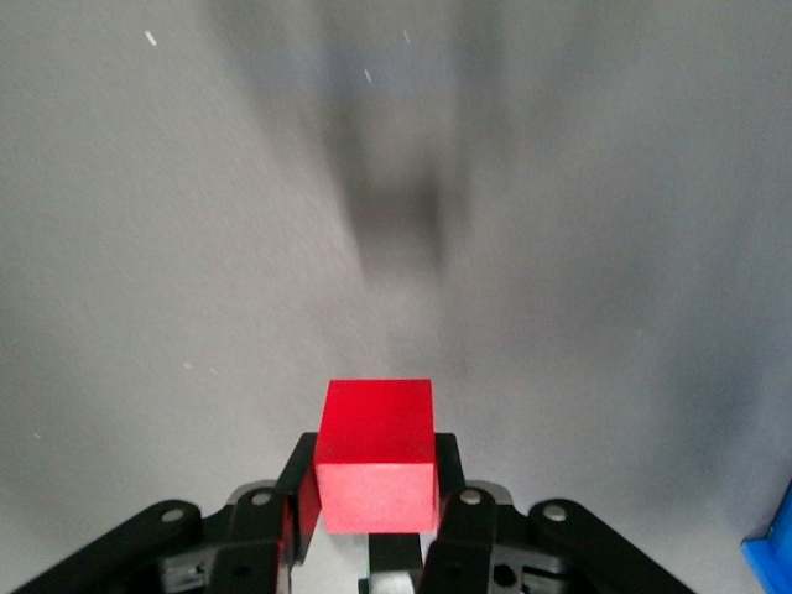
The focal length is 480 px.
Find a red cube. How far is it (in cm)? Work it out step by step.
Position in the image: (375, 463)
Edge pixels: (376, 380), (376, 532)
Size in the image = 532 - 380 = 152 px
Actual size ~ 4.7 cm
Distance from the camera = focal length * actual size / size in the image = 480 * 4.7 / 152 = 14.8 cm
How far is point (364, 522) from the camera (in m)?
0.147
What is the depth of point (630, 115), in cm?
17.5
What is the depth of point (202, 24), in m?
0.150
